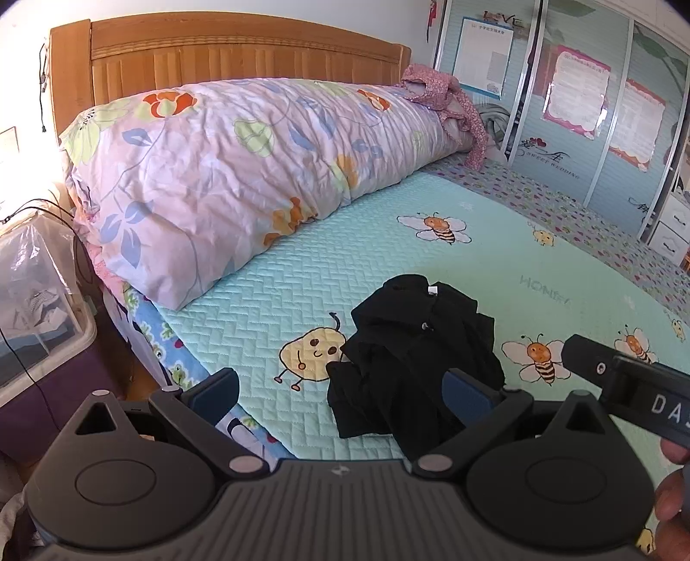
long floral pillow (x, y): <242, 172>
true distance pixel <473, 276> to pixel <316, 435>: 17 inches
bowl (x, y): bowl not found
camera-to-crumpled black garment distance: 11 inches
